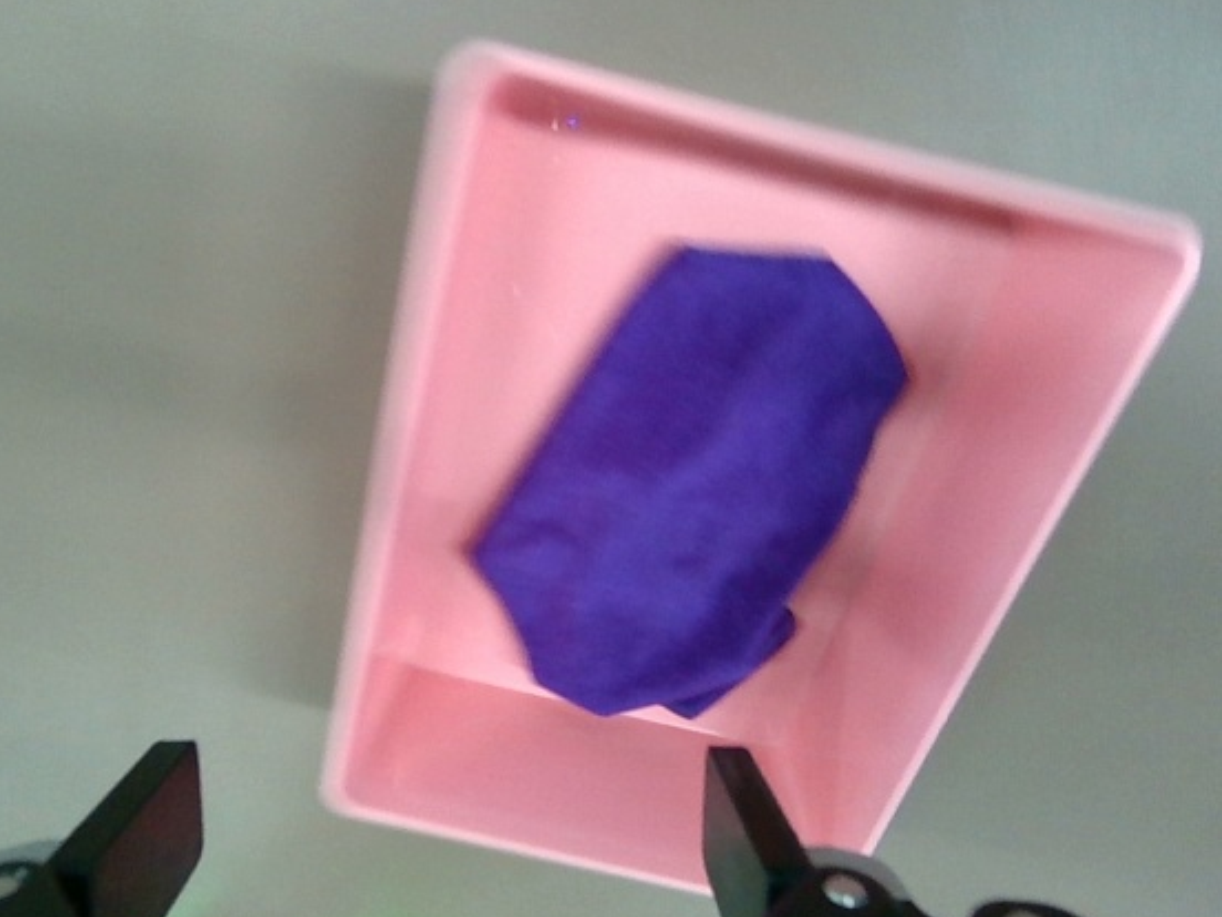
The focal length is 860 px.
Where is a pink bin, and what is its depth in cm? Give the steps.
Position in the image: (1028, 295)
Edges: (382, 420), (1022, 580)
Apparent size = sqrt((1022 - 382)**2 + (580 - 420)**2) = 660 px
Actual size ~ 28.2 cm
Distance from the camera = focal length * actual size / apparent size = 860 * 28.2 / 660 = 36.7 cm
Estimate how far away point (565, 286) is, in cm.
38.7
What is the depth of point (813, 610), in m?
0.448
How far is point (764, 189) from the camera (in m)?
0.366
